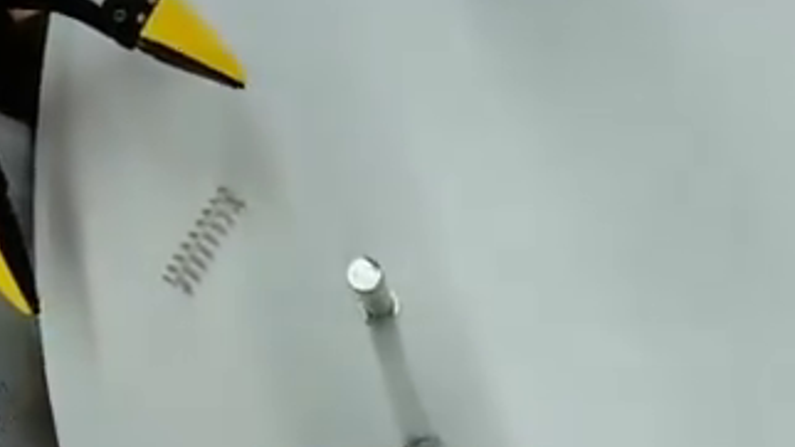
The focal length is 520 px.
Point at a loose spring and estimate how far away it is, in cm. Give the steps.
Position in the image: (206, 240)
Endpoints: (175, 287), (232, 191)
Size in the image = √((232 - 175)² + (287 - 191)²) = 112 px
Physical size ≈ 5.4 cm
Depth = focal length × physical size / size in the image = 520 × 5.4 / 112 = 25.1 cm
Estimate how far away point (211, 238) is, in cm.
24.0
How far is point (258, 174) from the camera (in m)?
0.250
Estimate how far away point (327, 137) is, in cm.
25.5
